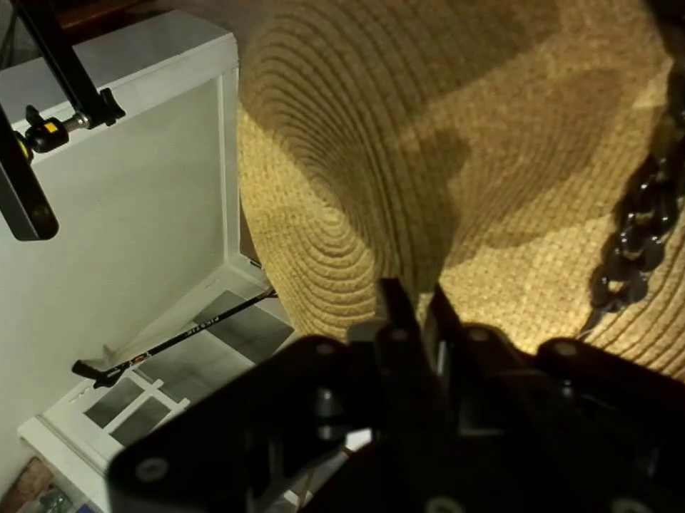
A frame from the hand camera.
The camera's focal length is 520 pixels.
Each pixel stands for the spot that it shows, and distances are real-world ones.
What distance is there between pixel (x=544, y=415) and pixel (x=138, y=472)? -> ~2.7 inches.
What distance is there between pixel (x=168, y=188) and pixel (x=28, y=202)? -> ~54.8 inches.
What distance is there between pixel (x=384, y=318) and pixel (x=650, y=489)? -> ~3.1 inches.
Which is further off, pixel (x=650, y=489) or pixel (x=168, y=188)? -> Pixel (x=168, y=188).
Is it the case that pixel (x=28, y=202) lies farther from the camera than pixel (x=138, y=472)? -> Yes.
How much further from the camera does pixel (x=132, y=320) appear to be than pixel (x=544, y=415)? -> ~73.9 inches.
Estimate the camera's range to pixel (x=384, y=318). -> ~5.7 inches.
